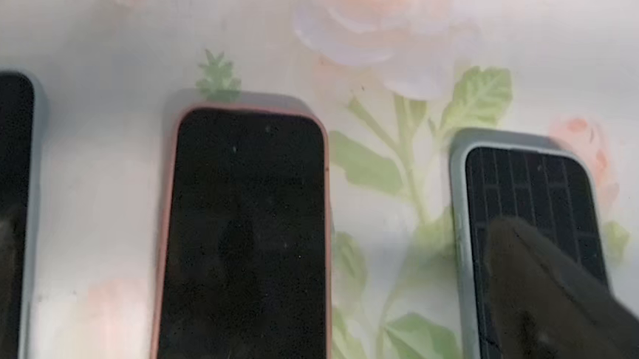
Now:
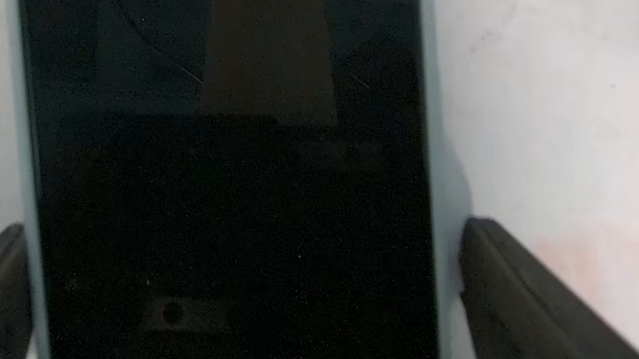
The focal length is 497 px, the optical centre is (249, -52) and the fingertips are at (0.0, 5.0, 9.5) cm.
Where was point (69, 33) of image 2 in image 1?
out of view
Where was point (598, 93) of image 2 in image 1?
[123, 206]
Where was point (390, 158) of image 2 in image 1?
[13, 233]
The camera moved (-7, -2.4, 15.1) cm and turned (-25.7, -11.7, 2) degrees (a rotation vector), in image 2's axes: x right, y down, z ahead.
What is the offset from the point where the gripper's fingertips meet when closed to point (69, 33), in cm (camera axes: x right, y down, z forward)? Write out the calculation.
Match in image 1: out of view, so can't triangulate
Estimated depth ≈ 8.6 cm
Right of the camera = (x - centre x) · depth / focal length = (69 - 249) · 8.6 / 497 = -3.1 cm
Down from the camera = (y - centre y) · depth / focal length = (33 - (-52)) · 8.6 / 497 = 1.5 cm
From the fingertips = (right, down, depth) - fingertips = (-3.1, 1.5, 8.6) - (0.0, 5.0, 9.5) = (-3.1, -3.5, -0.9) cm
Between the fingers? no
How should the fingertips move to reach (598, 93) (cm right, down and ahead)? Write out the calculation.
Match in image 1: (123, 206)
Lens distortion: small
Without the rotation = (123, 206) rotated by (25.7, 11.7, -2) degrees = (241, -39)
Shift in x = 241 - 598 = -357 px
Pixels from centre = 241 - 249 = -8 px
Depth = (focal length · move right - pixels from centre · move ahead) / shift = (497 · (-7) - (-8) · 15.1) / (-357) = (-3479 - (-120.8)) / (-357) = -3358.2 / (-357) = 9.4 cm
Right of the camera ≈ 6.7 cm
Down from the camera ≈ 2.6 cm
From the fingertips = (right, down, depth) - fingertips = (6.7, 2.6, 9.4) - (0.0, 5.0, 9.5) = (6.7, -2.4, -0.1) cm
Between the fingers? no
